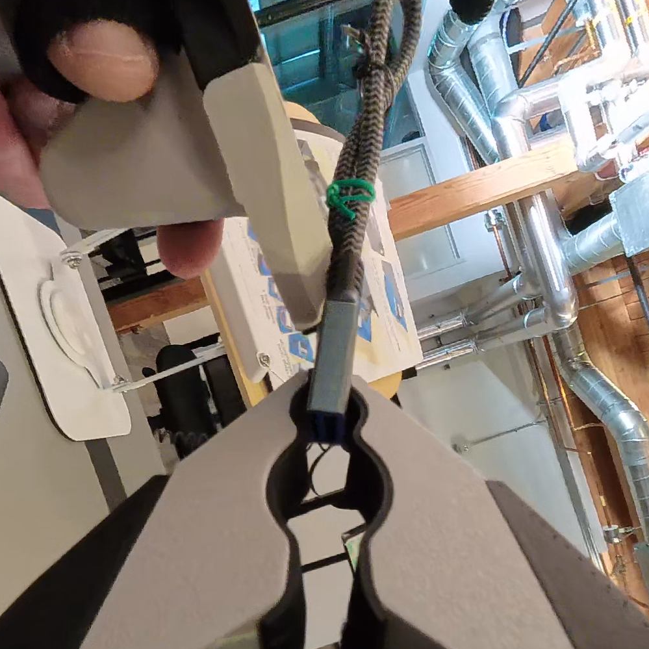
**Give the depth of the point at [227, 302] relative to the camera. Give it in inches. Use a full sentence.**
From where the picture was taken, the point at [227, 302] is about 18.6 inches away.

**Please estimate how far the point at [2, 585] lies from the point at [612, 4]. Give it in inches. Use a full sentence.**
The Euclidean distance from the point at [2, 585] to the point at [612, 4] measures 133.1 inches.

**Compare the point at [400, 69] with the point at [2, 585]: which one is closer to the camera? Use a full sentence.**
Checking the point at [400, 69] against the point at [2, 585], the one with less depth is the point at [400, 69].

**the point at [629, 29] or the point at [256, 334] nearer to camera
Use a full sentence.**
Comparing how far the point at [629, 29] and the point at [256, 334] are from the camera, the nearer is the point at [256, 334].

**Where along the depth axis is the point at [612, 4], counting from the camera (inches)? Use a full sentence.**
Relative to the camera, the point at [612, 4] sits at a depth of 111.4 inches.

**What's the distance from my viewpoint to the point at [582, 328] (inches)? Use a full sentence.**
The distance from the camera to the point at [582, 328] comes out to 164.3 inches.

**Give an estimate of the distance between the point at [582, 328] and the point at [400, 69]. Give it in inches. Use a full sentence.**
Going straight from the point at [582, 328] to the point at [400, 69] covers 176.3 inches.

